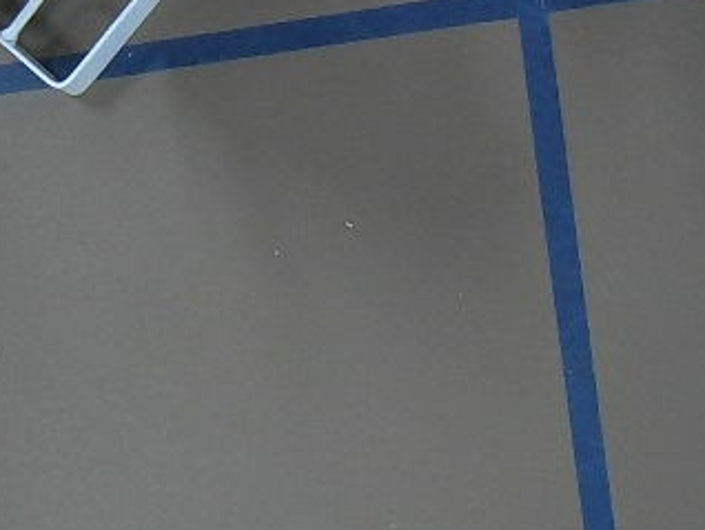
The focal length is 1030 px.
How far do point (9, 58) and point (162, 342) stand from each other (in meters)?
0.107

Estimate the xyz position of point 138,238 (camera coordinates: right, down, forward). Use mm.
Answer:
(-70, -9, 343)

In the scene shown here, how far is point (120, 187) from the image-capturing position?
1.126 feet

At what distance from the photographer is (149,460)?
13.46 inches

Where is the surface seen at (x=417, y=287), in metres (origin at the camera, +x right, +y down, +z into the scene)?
(0.021, 0.007, 0.334)

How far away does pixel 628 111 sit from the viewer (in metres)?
0.329

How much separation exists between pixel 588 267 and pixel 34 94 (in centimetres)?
19.0

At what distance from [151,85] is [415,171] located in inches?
3.59

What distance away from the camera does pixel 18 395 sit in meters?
0.346

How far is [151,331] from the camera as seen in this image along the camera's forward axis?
342 mm

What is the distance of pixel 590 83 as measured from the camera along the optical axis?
0.330 meters

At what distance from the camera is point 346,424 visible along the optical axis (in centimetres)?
33.6

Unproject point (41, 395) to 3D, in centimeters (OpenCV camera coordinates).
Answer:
(-10.4, 4.4, 34.5)

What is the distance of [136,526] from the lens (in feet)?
1.123

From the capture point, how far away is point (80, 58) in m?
0.344

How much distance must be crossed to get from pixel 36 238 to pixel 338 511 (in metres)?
0.135
